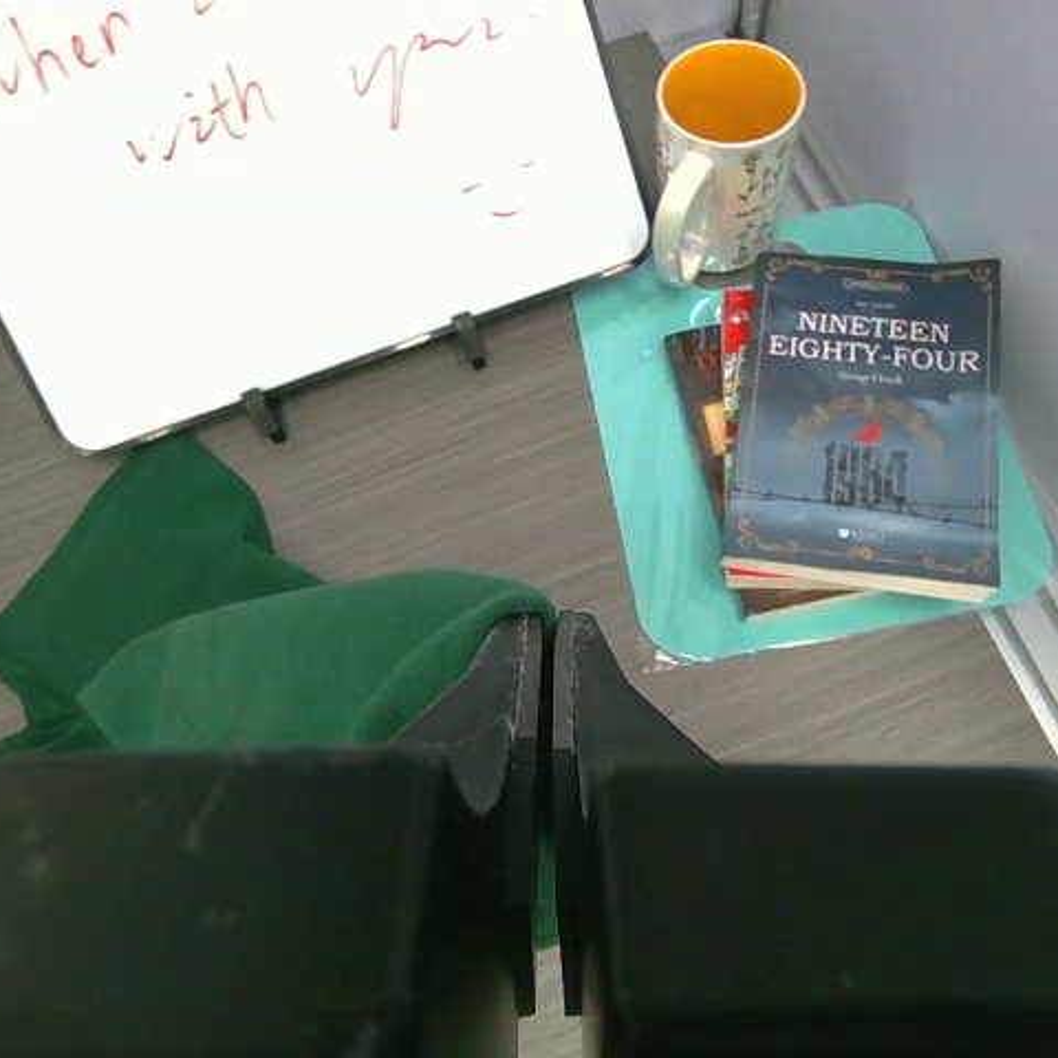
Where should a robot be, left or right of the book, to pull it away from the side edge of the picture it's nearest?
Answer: left
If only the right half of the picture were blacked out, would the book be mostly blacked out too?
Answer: yes
